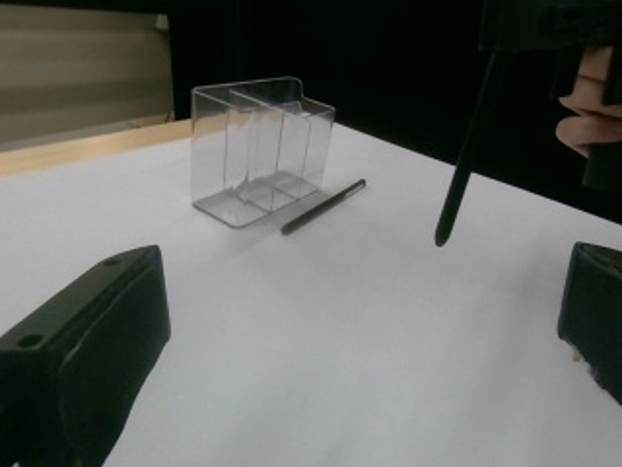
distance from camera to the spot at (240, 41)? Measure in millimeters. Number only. 1137
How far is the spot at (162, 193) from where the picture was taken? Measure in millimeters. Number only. 386
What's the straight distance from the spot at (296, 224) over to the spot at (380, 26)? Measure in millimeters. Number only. 693
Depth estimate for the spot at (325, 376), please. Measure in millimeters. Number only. 238
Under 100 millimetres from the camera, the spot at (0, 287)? Nope.
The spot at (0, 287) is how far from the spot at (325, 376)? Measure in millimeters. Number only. 202
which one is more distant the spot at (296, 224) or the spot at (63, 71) spot at (63, 71)
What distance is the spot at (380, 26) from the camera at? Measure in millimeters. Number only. 887
